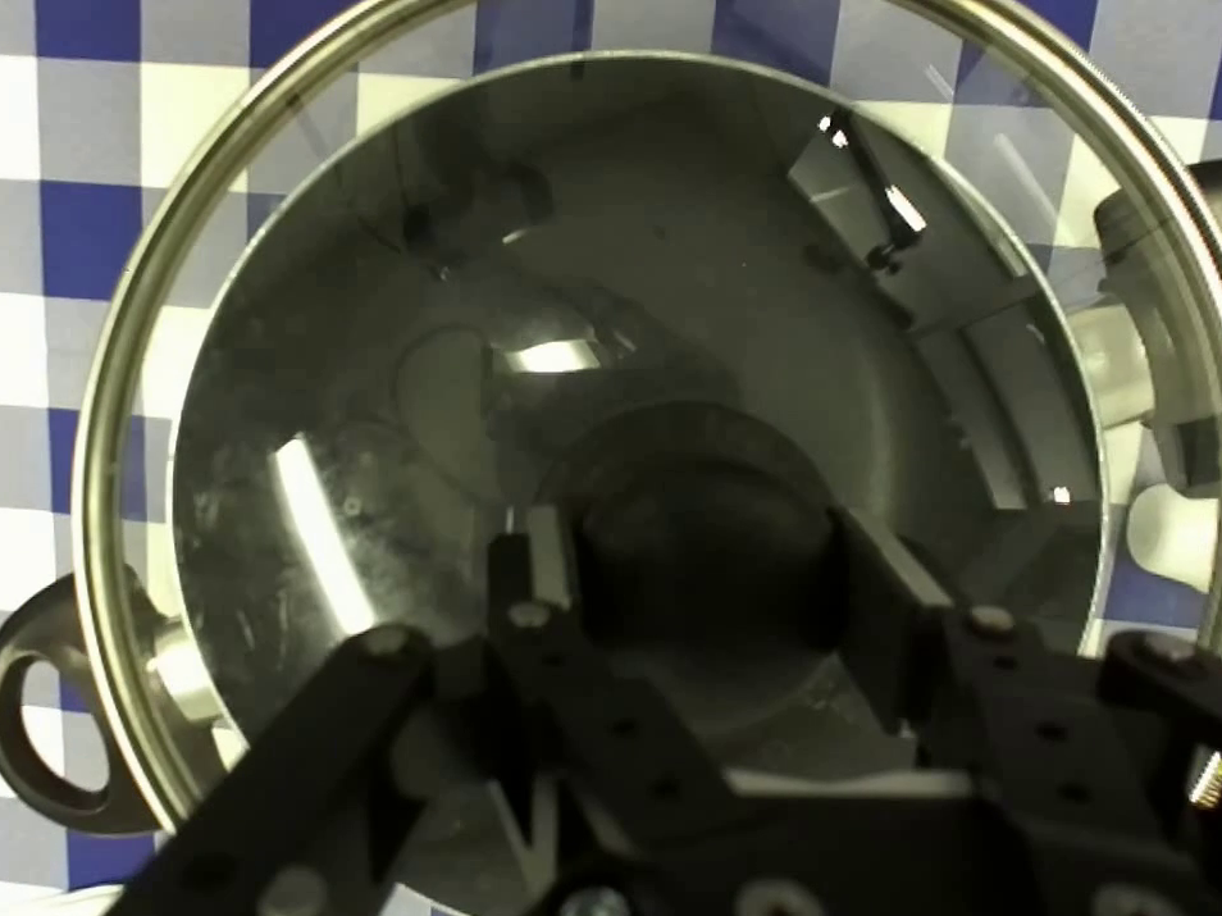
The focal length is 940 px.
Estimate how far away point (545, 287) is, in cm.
19.8
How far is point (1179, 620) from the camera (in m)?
0.342
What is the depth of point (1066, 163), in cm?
31.3
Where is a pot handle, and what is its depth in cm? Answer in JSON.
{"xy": [40, 636], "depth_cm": 27.5}
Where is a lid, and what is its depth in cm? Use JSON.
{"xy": [689, 277], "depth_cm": 19.7}
